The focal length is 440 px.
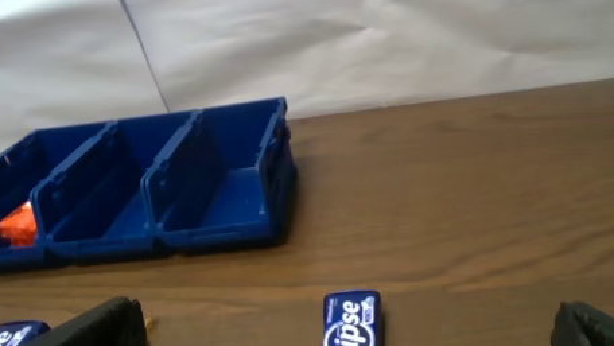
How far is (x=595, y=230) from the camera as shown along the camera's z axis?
32.9cm

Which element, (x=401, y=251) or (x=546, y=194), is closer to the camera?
(x=401, y=251)

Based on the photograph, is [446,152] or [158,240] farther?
[446,152]

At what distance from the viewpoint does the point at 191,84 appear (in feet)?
2.000

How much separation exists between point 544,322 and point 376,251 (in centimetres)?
13.6

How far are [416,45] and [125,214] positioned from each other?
0.395 m

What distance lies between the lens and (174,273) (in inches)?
15.41

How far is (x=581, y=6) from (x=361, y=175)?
0.353 m

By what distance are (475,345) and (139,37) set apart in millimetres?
528

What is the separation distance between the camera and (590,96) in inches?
20.65

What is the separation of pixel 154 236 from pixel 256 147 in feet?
0.540

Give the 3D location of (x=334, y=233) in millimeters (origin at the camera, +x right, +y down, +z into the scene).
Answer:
(26, 54, 395)

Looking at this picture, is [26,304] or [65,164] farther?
[65,164]

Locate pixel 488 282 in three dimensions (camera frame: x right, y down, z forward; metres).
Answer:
(0.132, 0.079, 0.309)

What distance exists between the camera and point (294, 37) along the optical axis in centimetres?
56.0

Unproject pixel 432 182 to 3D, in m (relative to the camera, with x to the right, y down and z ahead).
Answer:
(0.127, 0.009, 0.432)

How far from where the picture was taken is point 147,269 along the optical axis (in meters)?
0.404

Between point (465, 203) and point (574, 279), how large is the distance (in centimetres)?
11.7

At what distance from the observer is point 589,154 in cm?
42.0

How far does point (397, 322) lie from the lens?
29.7cm

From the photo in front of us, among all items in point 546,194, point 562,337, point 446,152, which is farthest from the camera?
point 446,152

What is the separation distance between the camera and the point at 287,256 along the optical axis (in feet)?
1.249

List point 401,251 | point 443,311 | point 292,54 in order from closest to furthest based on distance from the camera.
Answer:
point 443,311
point 401,251
point 292,54
